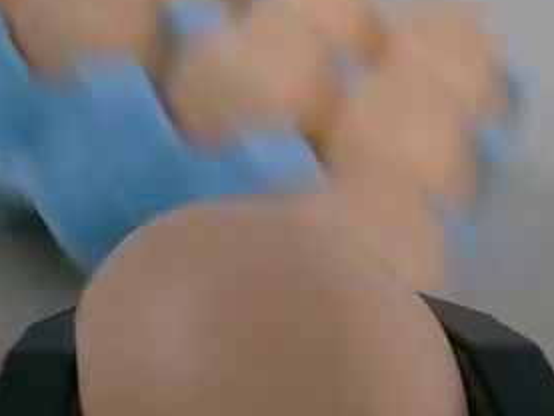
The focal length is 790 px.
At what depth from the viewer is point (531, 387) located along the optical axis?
0.070 meters

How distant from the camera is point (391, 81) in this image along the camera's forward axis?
24.1 cm

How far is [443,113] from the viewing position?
0.235 meters

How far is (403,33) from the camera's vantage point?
0.863 feet

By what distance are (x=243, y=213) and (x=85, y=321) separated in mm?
19

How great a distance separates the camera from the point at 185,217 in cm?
8.1

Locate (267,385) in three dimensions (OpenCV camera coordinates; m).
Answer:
(-0.001, 0.015, 0.065)

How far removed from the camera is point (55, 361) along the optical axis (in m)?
0.070

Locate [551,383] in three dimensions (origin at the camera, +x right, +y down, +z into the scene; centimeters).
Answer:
(2.4, 1.6, 7.1)

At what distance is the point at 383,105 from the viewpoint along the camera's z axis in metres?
0.230

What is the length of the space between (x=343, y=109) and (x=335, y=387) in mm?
172

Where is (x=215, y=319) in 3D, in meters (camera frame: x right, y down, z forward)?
(-0.005, 0.010, 0.068)

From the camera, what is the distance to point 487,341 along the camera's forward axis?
0.252 ft

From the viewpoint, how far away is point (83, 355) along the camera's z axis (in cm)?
7.0
